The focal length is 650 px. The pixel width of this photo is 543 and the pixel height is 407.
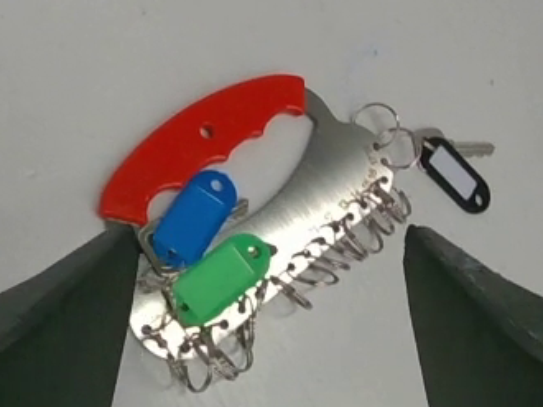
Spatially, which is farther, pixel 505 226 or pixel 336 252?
pixel 505 226

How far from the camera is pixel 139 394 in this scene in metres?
0.250

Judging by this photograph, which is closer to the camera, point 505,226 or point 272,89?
point 272,89

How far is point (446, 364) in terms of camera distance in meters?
0.118

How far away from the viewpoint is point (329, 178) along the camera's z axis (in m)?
0.306

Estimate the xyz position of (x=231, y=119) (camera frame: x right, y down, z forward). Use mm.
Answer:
(-18, -38, 290)

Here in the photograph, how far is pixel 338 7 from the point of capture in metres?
0.336

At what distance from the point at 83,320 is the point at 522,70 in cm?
33.6

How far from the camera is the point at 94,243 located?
0.437 ft

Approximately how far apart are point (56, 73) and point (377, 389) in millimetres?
194

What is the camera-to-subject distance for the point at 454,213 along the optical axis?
0.330 meters

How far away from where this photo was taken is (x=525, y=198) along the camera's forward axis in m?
0.352

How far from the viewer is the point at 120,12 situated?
0.943 ft

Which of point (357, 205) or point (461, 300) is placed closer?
point (461, 300)

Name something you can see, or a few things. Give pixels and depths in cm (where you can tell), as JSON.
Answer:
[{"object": "keyring", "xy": [324, 191]}, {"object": "blue-tagged key", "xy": [193, 219], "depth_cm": 27.0}, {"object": "red curved handle", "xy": [208, 135], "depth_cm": 29.0}, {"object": "black-tagged key", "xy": [456, 177], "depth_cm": 33.5}, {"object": "green-tagged key", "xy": [224, 276], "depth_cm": 26.9}]

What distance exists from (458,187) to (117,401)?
19.6cm

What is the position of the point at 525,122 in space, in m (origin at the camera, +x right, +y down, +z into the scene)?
(0.146, -0.046, 0.367)

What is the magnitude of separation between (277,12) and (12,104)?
13.6cm
